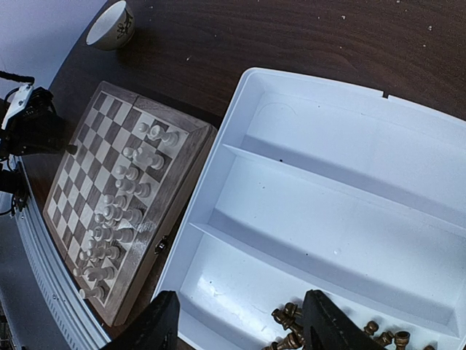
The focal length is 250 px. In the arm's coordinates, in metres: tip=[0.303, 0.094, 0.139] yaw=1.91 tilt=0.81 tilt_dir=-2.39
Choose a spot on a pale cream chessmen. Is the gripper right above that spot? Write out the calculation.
Pale cream chessmen: at (97, 292)
Where the gripper would land: (292, 276)
Gap right in the picture ≈ -0.242 m
Gap up in the picture ≈ -0.040 m
Picture right, in the arm's axes = (cos(yaw), sin(yaw)) = (cos(1.91), sin(1.91)) = (-0.333, 0.943)
Picture up, in the arm's axes = (-sin(yaw), cos(yaw)) = (-0.943, -0.333)
Move = gap right × picture right + gap up × picture up = -0.242 × (-0.333, 0.943) + (-0.040) × (-0.943, -0.333) = (0.118, -0.215) m
New position = tip + move = (0.303, 0.094) + (0.118, -0.215) = (0.421, -0.121) m
Length of the move = √(0.118² + (-0.215)²) = 0.245 m
Lined up (within 0.02 m)? 0.245 ≥ 0.02, so no
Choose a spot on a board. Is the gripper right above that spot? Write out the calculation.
Board: at (86, 176)
Where the gripper would land: (292, 276)
Gap right in the picture ≈ -0.295 m
Gap up in the picture ≈ 0.124 m
Picture right, in the arm's axes = (cos(yaw), sin(yaw)) = (cos(1.91), sin(1.91)) = (-0.333, 0.943)
Picture up, in the arm's axes = (-sin(yaw), cos(yaw)) = (-0.943, -0.333)
Move = gap right × picture right + gap up × picture up = -0.295 × (-0.333, 0.943) + 0.124 × (-0.943, -0.333) = (-0.019, -0.319) m
New position = tip + move = (0.303, 0.094) + (-0.019, -0.319) = (0.284, -0.225) m
Length of the move = √((-0.019)² + (-0.319)²) = 0.320 m
Lined up (within 0.02 m)? 0.320 ≥ 0.02, so no
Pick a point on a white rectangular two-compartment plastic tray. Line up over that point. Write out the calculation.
White rectangular two-compartment plastic tray: at (330, 189)
Where the gripper would land: (292, 276)
Gap right in the picture ≈ 0.036 m
Gap up in the picture ≈ 0.072 m
Picture right, in the arm's axes = (cos(yaw), sin(yaw)) = (cos(1.91), sin(1.91)) = (-0.333, 0.943)
Picture up, in the arm's axes = (-sin(yaw), cos(yaw)) = (-0.943, -0.333)
Move = gap right × picture right + gap up × picture up = 0.036 × (-0.333, 0.943) + 0.072 × (-0.943, -0.333) = (-0.080, 0.010) m
New position = tip + move = (0.303, 0.094) + (-0.080, 0.010) = (0.223, 0.104) m
Length of the move = √((-0.080)² + 0.010²) = 0.081 m
Lined up already (within 0.02 m)? 0.081 ≥ 0.02, so no
